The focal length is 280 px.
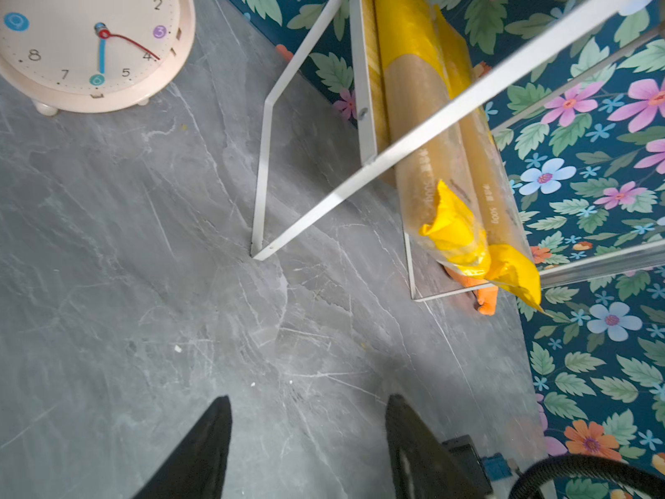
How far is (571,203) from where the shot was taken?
62.9cm

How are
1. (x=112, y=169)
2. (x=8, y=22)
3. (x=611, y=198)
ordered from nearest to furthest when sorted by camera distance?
(x=8, y=22), (x=112, y=169), (x=611, y=198)

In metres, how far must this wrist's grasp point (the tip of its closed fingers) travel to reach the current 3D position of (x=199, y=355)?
0.16

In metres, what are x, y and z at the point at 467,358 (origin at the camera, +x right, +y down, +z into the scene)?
(0.240, 0.184, 0.518)

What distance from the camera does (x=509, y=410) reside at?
0.57 meters

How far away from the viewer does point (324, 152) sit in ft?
1.34

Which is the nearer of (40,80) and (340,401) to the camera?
(40,80)

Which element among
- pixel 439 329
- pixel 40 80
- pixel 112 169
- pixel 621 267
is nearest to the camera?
pixel 40 80

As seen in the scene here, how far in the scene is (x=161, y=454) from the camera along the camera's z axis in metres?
0.18

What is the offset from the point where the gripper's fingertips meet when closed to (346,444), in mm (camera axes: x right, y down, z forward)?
(21, 133, 189)

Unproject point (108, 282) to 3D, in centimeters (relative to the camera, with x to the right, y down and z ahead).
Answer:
(-15.9, 2.2, 18.6)

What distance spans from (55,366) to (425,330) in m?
0.43

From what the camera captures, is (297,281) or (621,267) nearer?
(297,281)

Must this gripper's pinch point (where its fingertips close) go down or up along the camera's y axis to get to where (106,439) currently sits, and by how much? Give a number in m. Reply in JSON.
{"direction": "down", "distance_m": 0.059}

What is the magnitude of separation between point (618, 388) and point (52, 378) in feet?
3.16

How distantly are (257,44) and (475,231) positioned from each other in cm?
38.3

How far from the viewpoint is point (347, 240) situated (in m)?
0.38

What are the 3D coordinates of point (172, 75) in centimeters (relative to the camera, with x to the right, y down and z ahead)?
(-13.6, -13.8, 22.7)

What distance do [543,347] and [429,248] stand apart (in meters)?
0.84

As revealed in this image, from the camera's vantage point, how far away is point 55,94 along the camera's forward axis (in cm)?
18.2

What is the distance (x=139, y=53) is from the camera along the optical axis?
203mm

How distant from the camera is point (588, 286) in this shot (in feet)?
2.53

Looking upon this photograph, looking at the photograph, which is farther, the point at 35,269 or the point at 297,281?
the point at 297,281

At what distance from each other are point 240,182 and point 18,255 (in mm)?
177

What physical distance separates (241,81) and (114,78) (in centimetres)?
16.0

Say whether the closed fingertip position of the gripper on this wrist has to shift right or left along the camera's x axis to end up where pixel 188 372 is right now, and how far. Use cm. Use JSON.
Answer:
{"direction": "left", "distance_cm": 10.2}

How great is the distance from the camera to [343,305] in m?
0.34
